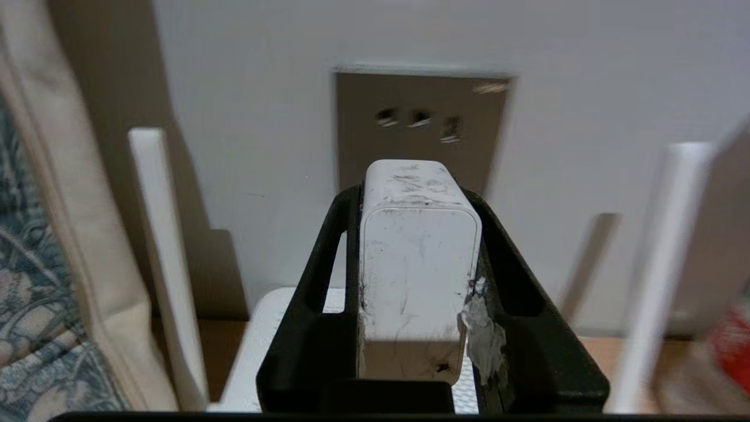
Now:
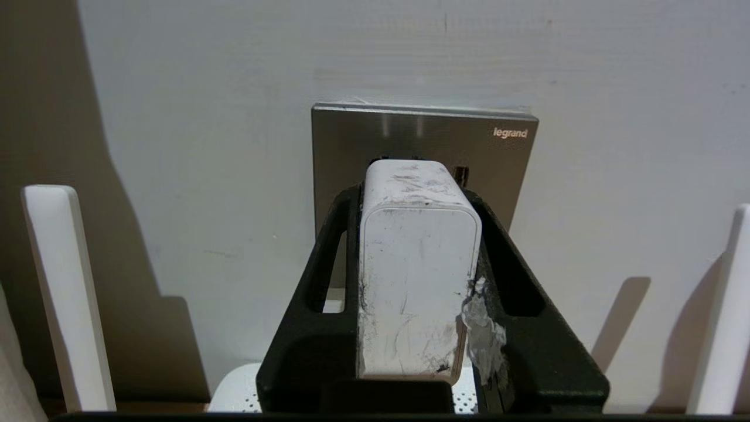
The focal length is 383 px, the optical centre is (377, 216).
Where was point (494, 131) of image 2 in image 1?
[479, 87]
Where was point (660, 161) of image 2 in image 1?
[622, 111]
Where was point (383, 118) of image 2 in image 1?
[389, 79]
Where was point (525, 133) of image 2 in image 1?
[504, 88]
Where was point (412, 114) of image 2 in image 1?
[411, 75]
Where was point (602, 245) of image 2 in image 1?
[575, 185]
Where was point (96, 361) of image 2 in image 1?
[177, 264]
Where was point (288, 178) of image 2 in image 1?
[313, 129]
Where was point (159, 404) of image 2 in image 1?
[210, 320]
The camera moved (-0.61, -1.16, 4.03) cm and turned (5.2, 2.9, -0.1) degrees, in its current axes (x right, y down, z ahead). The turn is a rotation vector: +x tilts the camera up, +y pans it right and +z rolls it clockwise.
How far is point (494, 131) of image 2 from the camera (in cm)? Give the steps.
Match in image 1: (479, 87)
Lens distortion: small
Corrected for the turn = (479, 87) rotated by (-5.2, -2.9, 0.1) degrees = (456, 126)
Parallax in x = 456 - 494 = -38 px
Pixels from centre = 456 - 377 = 79 px
Depth = (focal length · move right - pixels from centre · move ahead) / parallax = (383 · (-0.61) - 79 · 4.03) / (-38) = (-233.63 - 318.37) / (-38) = -552 / (-38) = 14.5 cm
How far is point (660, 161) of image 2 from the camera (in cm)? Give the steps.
Match in image 1: (622, 111)
Lens distortion: small
Corrected for the turn = (622, 111) rotated by (-5.2, -2.9, 0.1) degrees = (591, 150)
Parallax in x = 591 - 660 = -69 px
Pixels from centre = 591 - 377 = 214 px
Depth = (focal length · move right - pixels from centre · move ahead) / parallax = (383 · (-0.61) - 214 · 4.03) / (-69) = (-233.63 - 862.42) / (-69) = -1096.05 / (-69) = 15.9 cm
